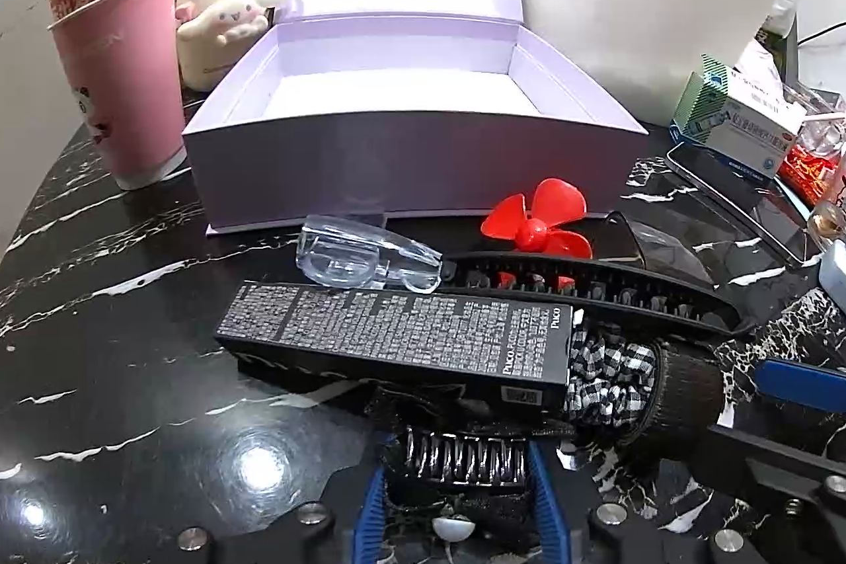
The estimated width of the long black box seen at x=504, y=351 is 1.1 inches.
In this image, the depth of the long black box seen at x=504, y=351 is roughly 4.1 inches.
